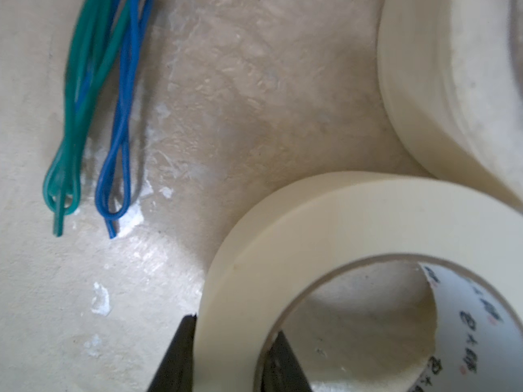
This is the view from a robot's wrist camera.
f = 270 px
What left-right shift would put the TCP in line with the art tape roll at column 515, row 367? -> Right by 8.3 cm.
